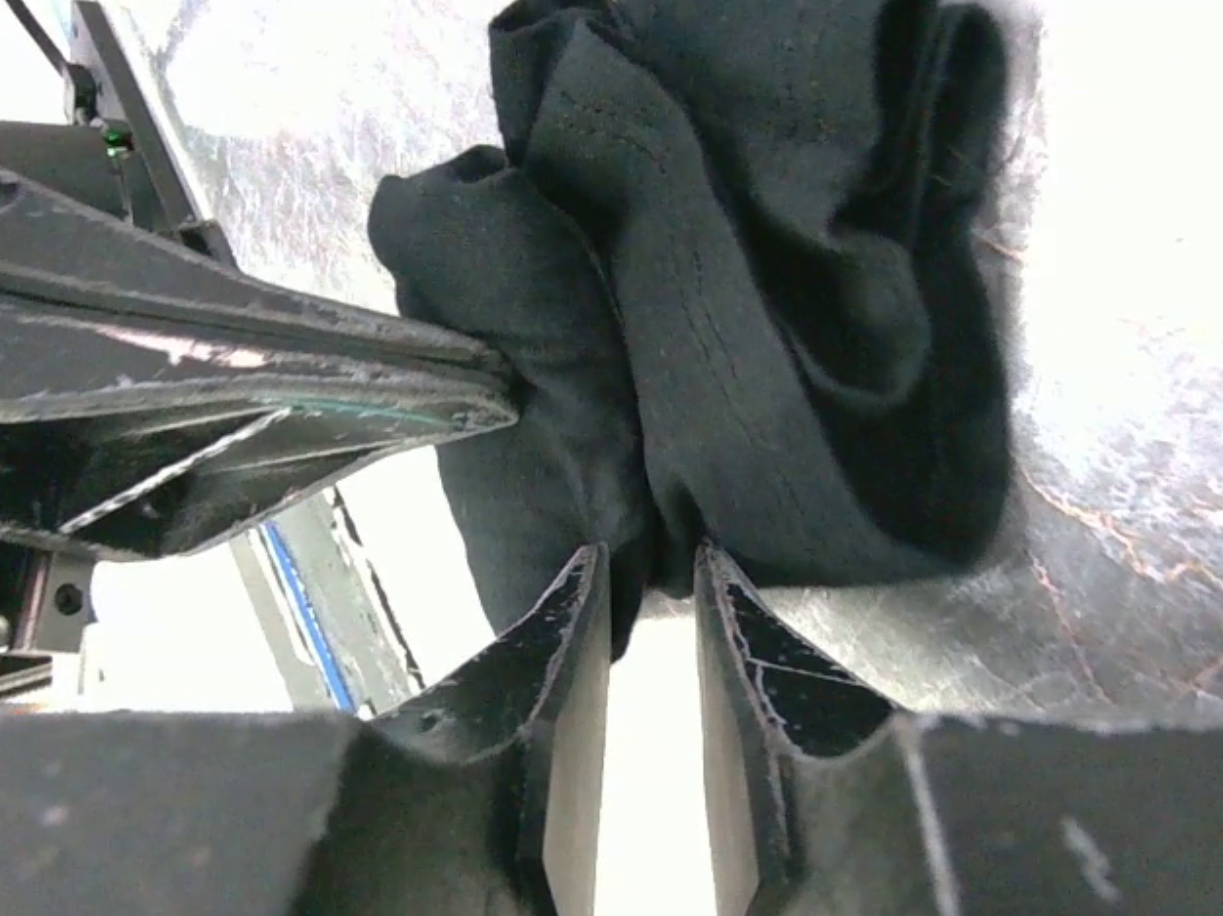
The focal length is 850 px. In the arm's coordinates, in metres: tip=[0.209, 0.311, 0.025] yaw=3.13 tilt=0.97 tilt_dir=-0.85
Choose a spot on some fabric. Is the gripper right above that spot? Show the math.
Fabric: at (698, 249)
Going straight down, the gripper lands at: (663, 558)
Gap right in the image ≈ 0.015 m
Gap up in the image ≈ 0.053 m
Image right, in the arm's axes = (cos(yaw), sin(yaw)) = (cos(3.13), sin(3.13)) = (-1.000, 0.012)
Image up, in the arm's axes = (-sin(yaw), cos(yaw)) = (-0.012, -1.000)
Move = gap right · image right + gap up · image up = 0.015 · (-1.000, 0.012) + 0.053 · (-0.012, -1.000) = (-0.016, -0.053) m
Target = tip + move = (0.209, 0.311) + (-0.016, -0.053) = (0.193, 0.258) m
Distance to move = √((-0.016)² + (-0.053)²) = 0.055 m
Lined up (within 0.02 m)? 0.055 ≥ 0.02, so no
